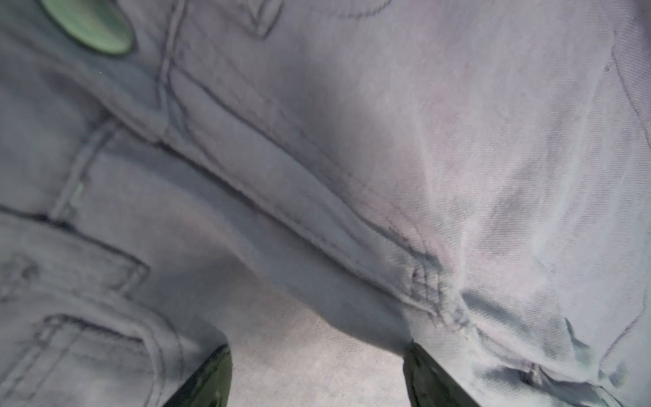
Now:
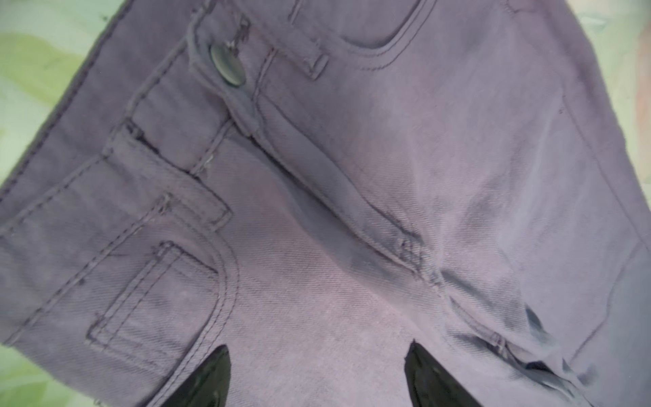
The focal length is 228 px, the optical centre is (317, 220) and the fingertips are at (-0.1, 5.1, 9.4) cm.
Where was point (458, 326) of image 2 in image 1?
[486, 361]
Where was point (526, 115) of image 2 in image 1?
[569, 75]
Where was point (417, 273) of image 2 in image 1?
[436, 316]
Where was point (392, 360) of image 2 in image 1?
[402, 401]
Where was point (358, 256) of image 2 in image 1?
[353, 300]
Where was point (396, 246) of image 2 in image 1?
[405, 279]
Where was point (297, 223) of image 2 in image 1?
[259, 264]
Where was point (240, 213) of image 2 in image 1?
[161, 265]
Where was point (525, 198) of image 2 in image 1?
[566, 187]
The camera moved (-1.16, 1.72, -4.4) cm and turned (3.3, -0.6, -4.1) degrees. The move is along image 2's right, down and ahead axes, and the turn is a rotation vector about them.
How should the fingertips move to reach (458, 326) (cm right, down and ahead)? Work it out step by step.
Match in image 1: (486, 361)
Lens distortion: small
Without the rotation = (486, 361) rotated by (-3.3, 0.6, 4.1) degrees = (485, 394)
Parallax in y = 394 - 326 = 68 px
Pixels from centre = 394 - 220 = 174 px
Depth = (focal length * move down - pixels from centre * move ahead) / parallax = (228 * 1.72 - 174 * (-4.4)) / 68 = (392.16 - (-765.6)) / 68 = 1157.76 / 68 = 17.0 cm
Right of the camera: about 10.5 cm
Down from the camera: about 7.4 cm
From the fingertips = (right, down, depth) - fingertips = (10.5, 7.4, 17.0) - (-0.1, 5.1, 9.4) = (10.6, 2.3, 7.6) cm
Between the fingers? no
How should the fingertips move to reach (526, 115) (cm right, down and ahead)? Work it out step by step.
Match in image 1: (569, 75)
Lens distortion: small
Without the rotation = (569, 75) rotated by (-3.3, 0.6, 4.1) degrees = (575, 109)
Parallax in x = 575 - 526 = 49 px
Pixels from centre = 575 - 317 = 258 px
Depth = (focal length * move right - pixels from centre * move ahead) / parallax = (228 * (-1.16) - 258 * (-4.4)) / 49 = (-264.48 - (-1135.2)) / 49 = 870.72 / 49 = 17.8 cm
Right of the camera: about 16.3 cm
Down from the camera: about -7.8 cm
From the fingertips = (right, down, depth) - fingertips = (16.3, -7.8, 17.8) - (-0.1, 5.1, 9.4) = (16.4, -12.9, 8.4) cm
Between the fingers? no
